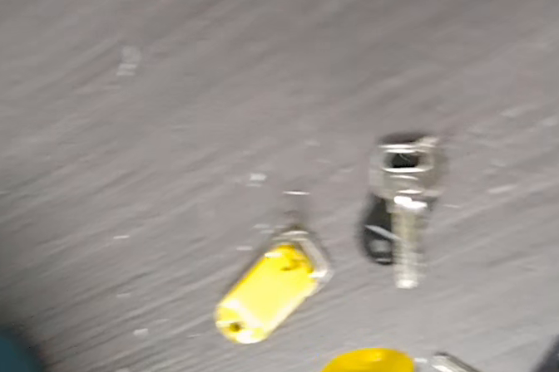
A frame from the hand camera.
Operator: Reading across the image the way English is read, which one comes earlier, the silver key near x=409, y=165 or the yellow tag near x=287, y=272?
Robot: the yellow tag
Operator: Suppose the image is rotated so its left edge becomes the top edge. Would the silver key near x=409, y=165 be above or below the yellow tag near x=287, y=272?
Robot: below
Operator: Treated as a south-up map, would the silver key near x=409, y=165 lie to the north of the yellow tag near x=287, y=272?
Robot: no
